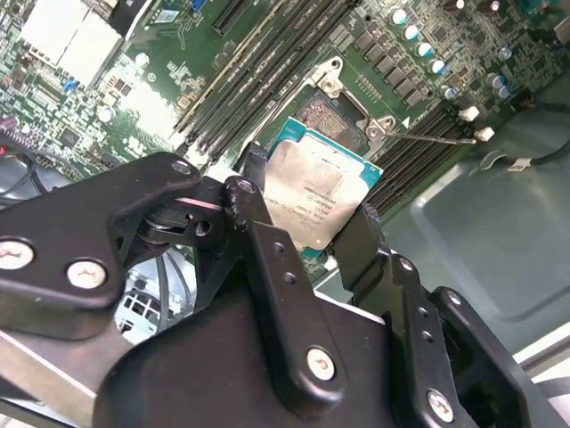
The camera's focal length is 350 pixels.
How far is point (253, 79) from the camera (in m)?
0.23
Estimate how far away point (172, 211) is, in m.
0.10
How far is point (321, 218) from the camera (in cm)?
15.3
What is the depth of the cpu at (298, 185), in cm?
15.2
